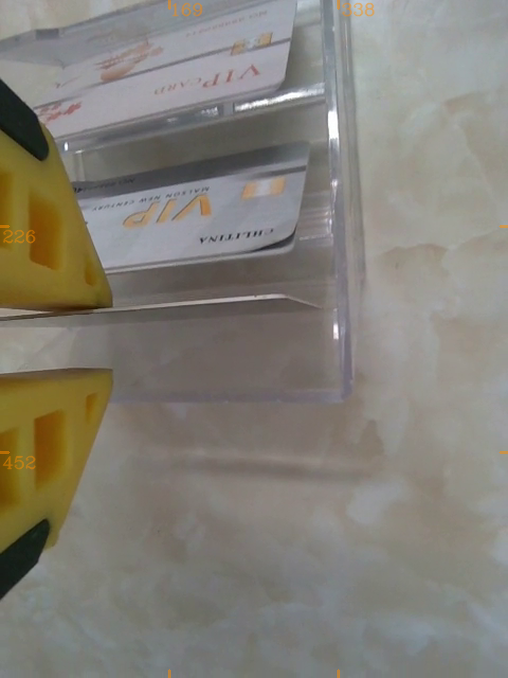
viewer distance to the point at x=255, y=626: 7 inches.
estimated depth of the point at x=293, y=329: 6 inches.
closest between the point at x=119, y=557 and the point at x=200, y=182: The point at x=200, y=182.
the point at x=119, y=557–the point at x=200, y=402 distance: 4 inches.
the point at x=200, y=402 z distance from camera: 7 inches.
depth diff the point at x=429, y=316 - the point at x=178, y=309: -1 inch.
